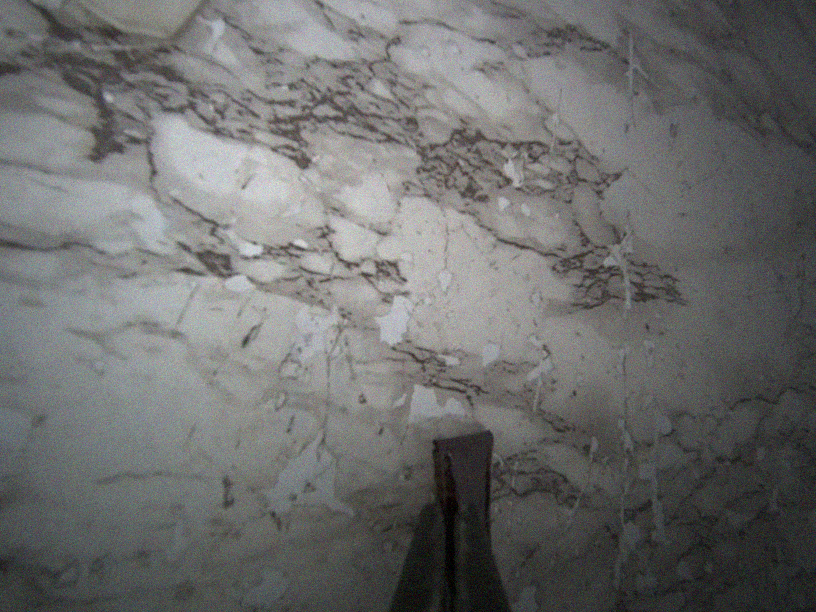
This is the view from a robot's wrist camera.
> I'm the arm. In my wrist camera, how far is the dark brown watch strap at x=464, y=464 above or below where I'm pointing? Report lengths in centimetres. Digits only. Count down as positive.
-1.0
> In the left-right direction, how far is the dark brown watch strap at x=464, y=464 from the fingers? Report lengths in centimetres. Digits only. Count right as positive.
0.6
